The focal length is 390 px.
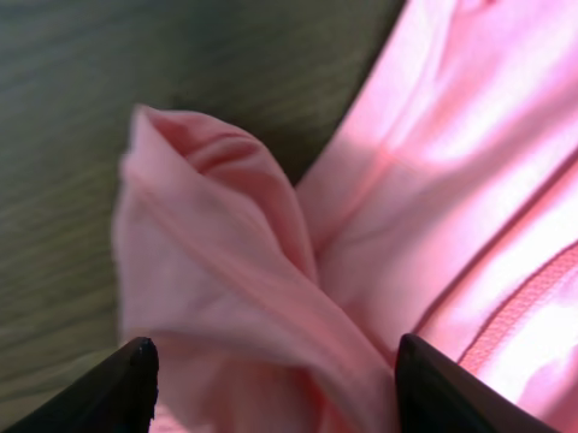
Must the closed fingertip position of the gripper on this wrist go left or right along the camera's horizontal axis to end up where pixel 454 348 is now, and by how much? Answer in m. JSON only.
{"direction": "right", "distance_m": 0.059}

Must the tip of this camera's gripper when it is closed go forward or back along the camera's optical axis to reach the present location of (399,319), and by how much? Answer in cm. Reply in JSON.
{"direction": "forward", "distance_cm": 3.2}

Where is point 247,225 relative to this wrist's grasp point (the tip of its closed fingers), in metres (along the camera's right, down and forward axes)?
(-0.006, -0.031, 0.019)

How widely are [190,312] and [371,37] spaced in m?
0.12

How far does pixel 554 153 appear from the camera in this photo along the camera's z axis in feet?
0.42

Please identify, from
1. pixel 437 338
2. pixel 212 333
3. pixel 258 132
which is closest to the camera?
pixel 212 333

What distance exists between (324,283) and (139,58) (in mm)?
121

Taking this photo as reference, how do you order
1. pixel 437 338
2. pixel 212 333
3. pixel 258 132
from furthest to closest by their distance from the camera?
pixel 258 132, pixel 437 338, pixel 212 333

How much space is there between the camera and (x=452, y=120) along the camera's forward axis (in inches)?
5.32

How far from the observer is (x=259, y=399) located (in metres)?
0.11

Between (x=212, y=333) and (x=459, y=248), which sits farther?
(x=459, y=248)

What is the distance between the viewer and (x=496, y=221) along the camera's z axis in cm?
13.1

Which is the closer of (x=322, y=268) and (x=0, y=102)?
(x=322, y=268)

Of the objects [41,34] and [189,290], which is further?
[41,34]

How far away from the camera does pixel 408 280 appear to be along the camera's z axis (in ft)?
0.42

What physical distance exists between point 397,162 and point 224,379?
3.51 inches

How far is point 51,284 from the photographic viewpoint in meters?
0.15

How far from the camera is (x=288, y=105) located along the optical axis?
5.96 inches

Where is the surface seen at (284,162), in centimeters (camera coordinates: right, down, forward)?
(-0.2, -2.0, 14.8)

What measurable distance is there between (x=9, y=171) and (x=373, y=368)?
0.17 metres

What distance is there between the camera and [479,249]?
131 mm

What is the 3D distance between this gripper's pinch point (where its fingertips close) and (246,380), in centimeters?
2.0

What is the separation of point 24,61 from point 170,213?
122 millimetres

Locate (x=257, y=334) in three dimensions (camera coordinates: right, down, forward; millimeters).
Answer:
(-8, 30, 98)

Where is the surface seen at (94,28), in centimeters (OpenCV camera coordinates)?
(-8.6, -8.3, 16.8)

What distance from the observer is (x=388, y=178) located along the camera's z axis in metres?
0.14

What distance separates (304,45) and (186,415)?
13.7cm
